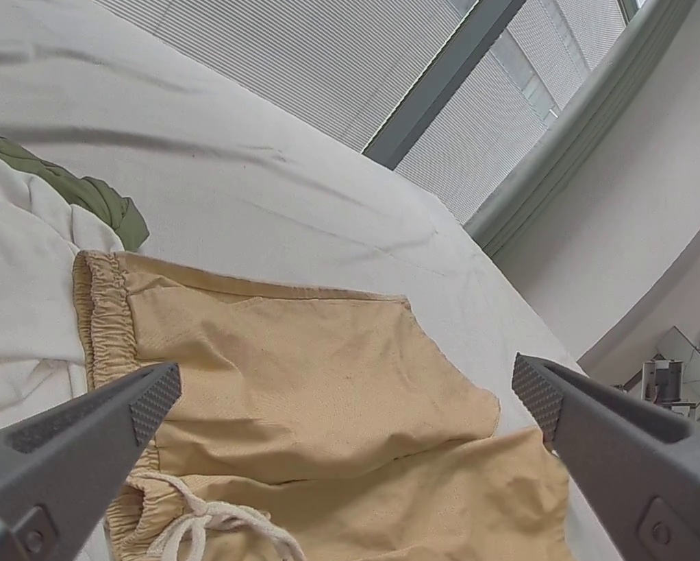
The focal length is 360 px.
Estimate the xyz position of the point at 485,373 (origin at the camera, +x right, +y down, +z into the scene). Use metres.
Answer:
(0.226, 0.163, 0.588)

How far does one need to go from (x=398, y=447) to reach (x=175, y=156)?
435mm

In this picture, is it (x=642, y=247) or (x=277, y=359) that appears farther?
(x=642, y=247)

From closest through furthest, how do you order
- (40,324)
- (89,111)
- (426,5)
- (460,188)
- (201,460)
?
1. (40,324)
2. (201,460)
3. (89,111)
4. (426,5)
5. (460,188)

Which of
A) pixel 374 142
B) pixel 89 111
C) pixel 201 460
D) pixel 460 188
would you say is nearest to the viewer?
pixel 201 460

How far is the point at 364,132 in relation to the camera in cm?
139.1

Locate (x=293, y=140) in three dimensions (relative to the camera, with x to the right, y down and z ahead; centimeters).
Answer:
(-14.6, -35.3, 84.5)

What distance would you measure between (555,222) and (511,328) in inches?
53.20

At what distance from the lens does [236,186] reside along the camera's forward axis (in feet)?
1.607

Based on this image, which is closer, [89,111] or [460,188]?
[89,111]

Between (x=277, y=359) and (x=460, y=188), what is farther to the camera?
(x=460, y=188)

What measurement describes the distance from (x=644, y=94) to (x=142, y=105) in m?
2.409

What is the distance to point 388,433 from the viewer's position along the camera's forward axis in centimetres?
28.8

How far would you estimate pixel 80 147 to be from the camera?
311mm

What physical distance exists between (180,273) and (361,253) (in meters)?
0.373

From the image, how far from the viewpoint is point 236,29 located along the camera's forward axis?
35.10 inches

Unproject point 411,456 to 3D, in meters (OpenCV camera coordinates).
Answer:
(0.058, 0.168, 0.330)

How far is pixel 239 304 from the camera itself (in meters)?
0.340

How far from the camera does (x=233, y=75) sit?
99.7 centimetres

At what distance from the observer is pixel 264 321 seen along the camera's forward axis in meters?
0.355

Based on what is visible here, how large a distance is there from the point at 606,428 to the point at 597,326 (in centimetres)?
208.2

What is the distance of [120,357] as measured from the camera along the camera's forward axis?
0.618 ft

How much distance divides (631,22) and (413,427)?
222.7 cm
